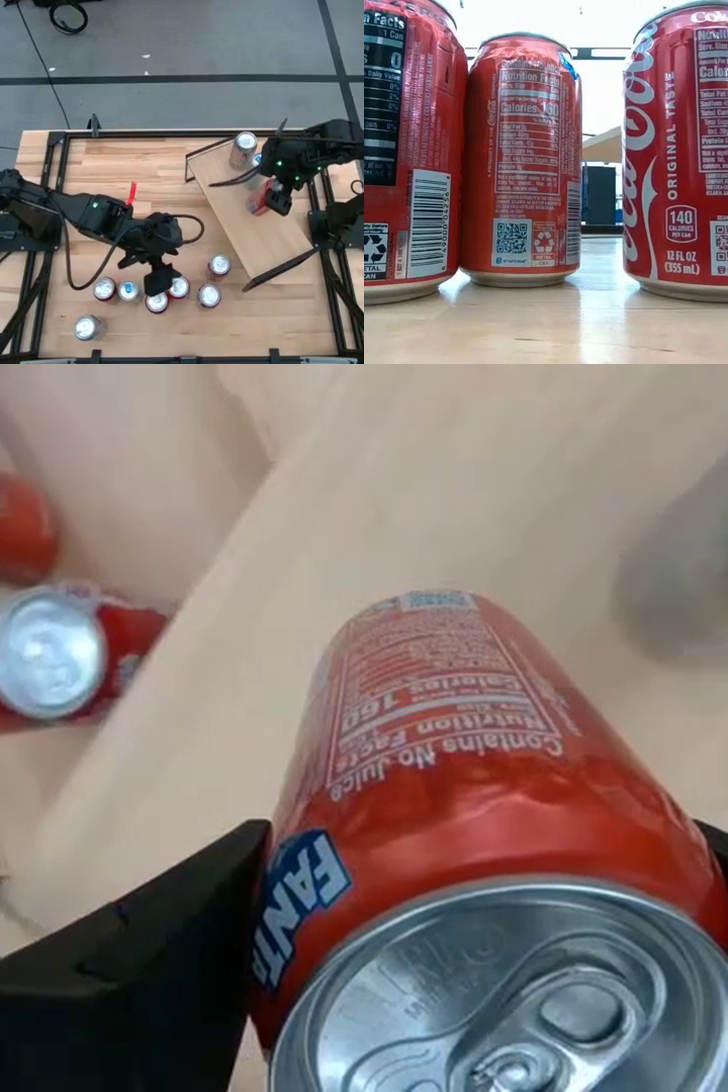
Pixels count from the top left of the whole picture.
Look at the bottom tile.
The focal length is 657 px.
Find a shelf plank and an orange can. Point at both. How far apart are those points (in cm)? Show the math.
Shelf plank: pixel (445, 504), depth ≈ 22.1 cm
Orange can: pixel (484, 868), depth ≈ 6.8 cm
Offset across the image ≈ 9.1 cm
Depth offset = 22.1 - 6.8 = 15.3 cm
Total distance = √(offset across the image² + depth offset²) = √(9.1² + 15.3²) = 17.8 cm
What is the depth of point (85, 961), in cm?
6.1
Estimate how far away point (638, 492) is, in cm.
21.3
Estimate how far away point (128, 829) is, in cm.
24.9
